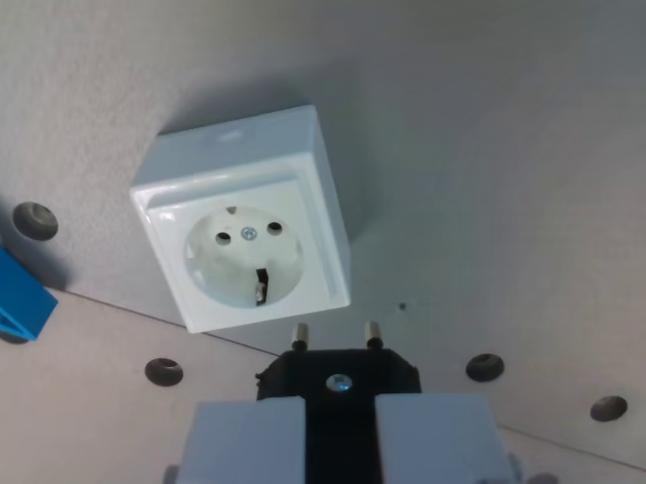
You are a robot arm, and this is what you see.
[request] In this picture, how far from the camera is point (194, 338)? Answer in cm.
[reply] Approx. 28.4 centimetres
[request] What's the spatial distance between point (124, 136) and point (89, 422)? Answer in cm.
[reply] Approx. 15.7 centimetres
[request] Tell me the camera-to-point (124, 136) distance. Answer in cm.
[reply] Approx. 23.4 centimetres
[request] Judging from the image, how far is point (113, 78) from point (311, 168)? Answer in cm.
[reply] Approx. 8.6 centimetres
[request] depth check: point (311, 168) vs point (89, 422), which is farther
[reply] Point (89, 422)
